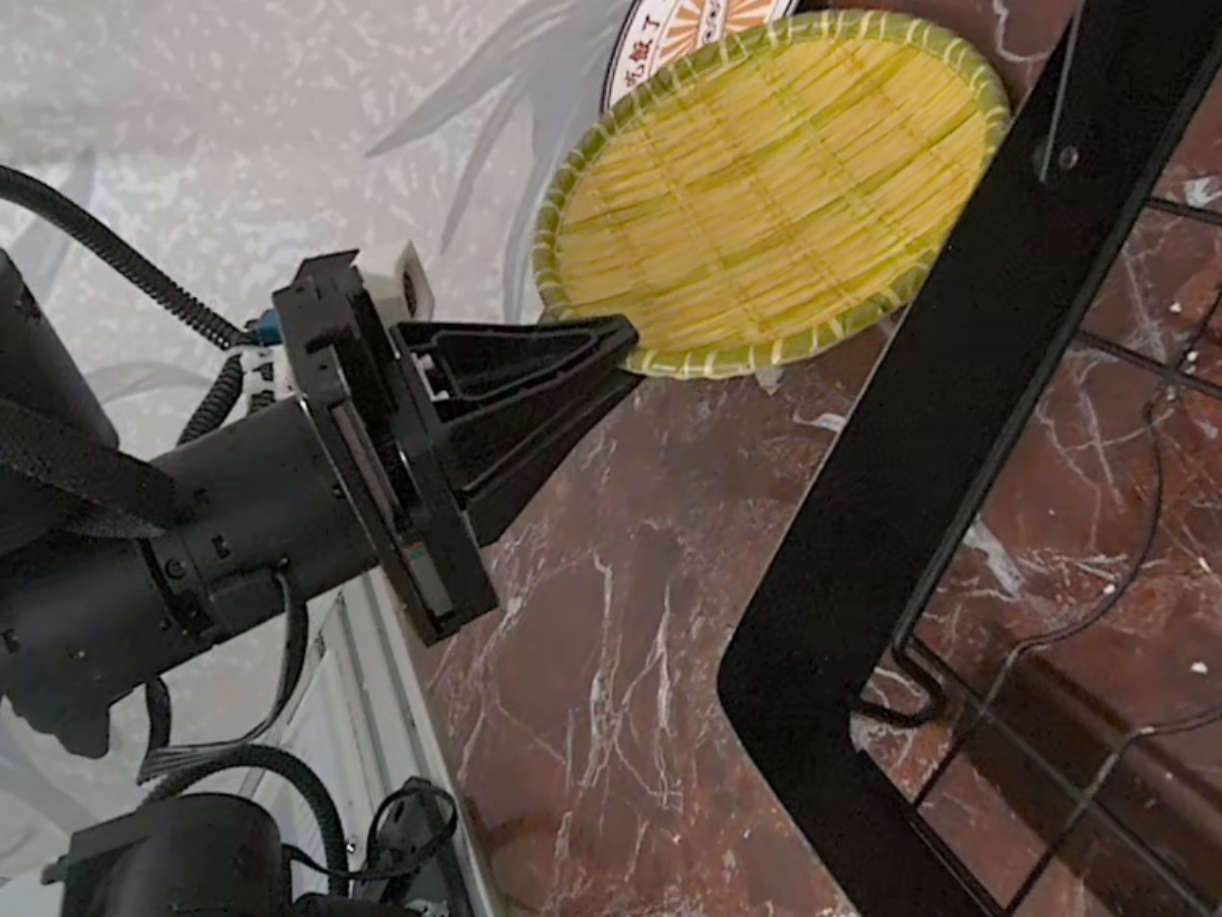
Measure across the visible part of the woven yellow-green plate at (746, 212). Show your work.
Actual span ≈ 18.5 cm
Edges: (546, 307), (998, 81)
Span in the image = √((998 - 546)² + (307 - 81)²) = 505 px
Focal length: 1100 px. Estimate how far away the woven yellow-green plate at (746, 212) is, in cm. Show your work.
Distance = focal length · actual span / span in the image = 1100 · 18.5 / 505 = 40.3 cm
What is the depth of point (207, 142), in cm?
62.9
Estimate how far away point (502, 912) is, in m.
0.457
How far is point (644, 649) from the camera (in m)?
0.443
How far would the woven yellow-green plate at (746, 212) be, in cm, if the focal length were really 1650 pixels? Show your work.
Distance = focal length · actual span / span in the image = 1650 · 18.5 / 505 = 60.4 cm
